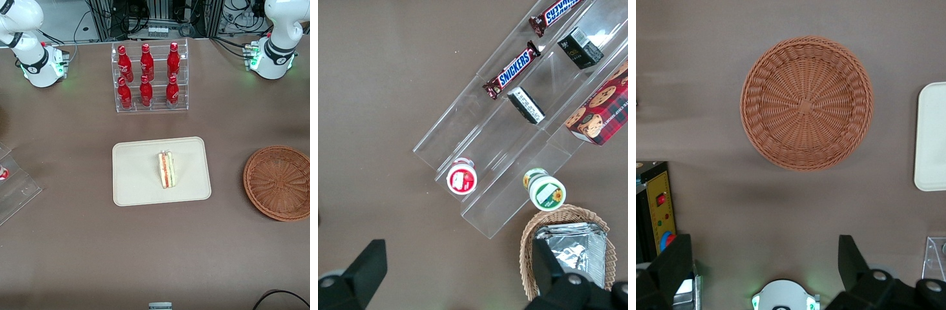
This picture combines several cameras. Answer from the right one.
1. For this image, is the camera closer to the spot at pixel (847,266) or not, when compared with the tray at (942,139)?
yes
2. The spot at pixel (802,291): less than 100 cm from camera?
yes
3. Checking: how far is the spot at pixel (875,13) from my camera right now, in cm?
55.7 cm
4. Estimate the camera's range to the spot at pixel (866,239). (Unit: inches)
27.0 in
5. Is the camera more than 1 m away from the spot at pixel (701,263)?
no
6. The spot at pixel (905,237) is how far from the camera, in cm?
68.0 cm
